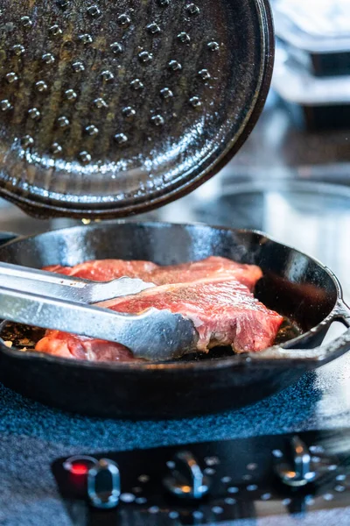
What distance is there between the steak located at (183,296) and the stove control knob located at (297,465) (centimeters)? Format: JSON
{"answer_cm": 23.1}
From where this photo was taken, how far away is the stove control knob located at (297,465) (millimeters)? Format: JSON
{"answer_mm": 720}
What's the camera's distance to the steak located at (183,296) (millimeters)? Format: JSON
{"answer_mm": 903}
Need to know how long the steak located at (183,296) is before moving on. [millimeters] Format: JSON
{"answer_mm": 207}
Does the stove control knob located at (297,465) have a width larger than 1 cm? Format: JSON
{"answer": true}
